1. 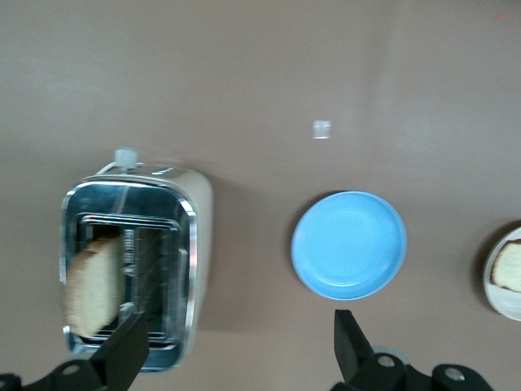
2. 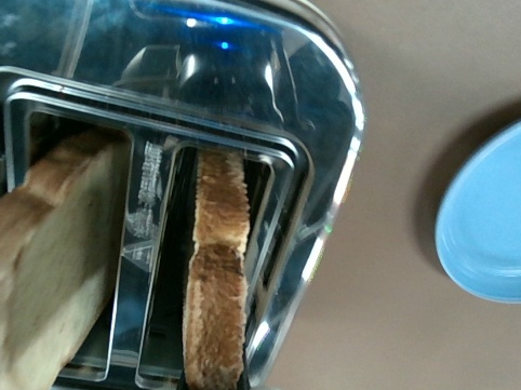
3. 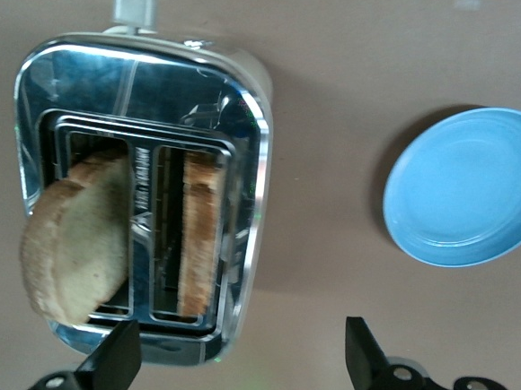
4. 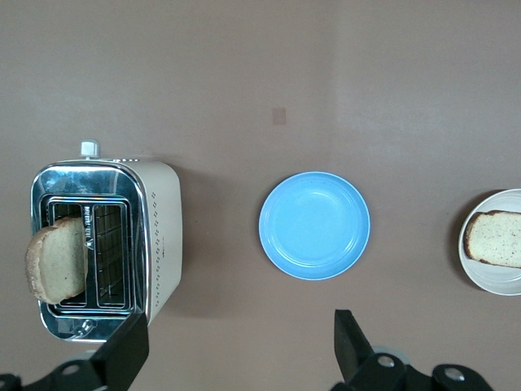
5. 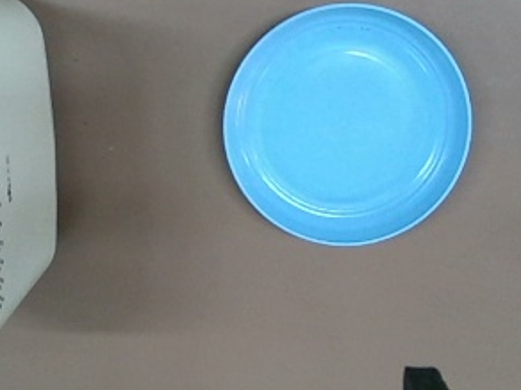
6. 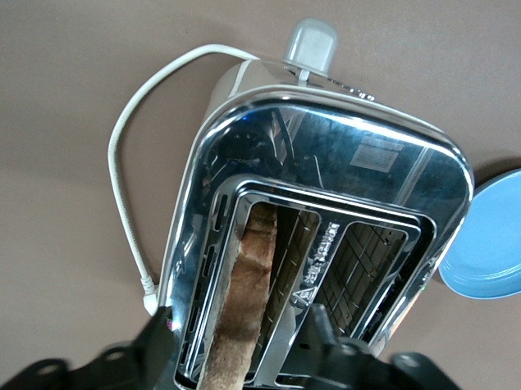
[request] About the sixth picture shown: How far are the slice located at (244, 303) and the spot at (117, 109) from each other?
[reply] roughly 242mm
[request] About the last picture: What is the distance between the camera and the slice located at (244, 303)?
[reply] Close to 137mm.
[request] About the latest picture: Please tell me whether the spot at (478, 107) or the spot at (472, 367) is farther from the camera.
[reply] The spot at (472, 367) is farther.
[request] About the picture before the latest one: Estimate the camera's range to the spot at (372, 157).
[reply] Roughly 576mm from the viewpoint.
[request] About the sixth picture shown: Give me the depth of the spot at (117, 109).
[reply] Estimated at 299mm.
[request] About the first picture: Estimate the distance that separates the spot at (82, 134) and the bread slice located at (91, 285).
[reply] That's roughly 280mm.
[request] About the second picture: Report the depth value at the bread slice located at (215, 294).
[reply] About 127mm from the camera.
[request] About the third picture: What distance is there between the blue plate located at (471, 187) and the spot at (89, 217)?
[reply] About 401mm, straight-line.
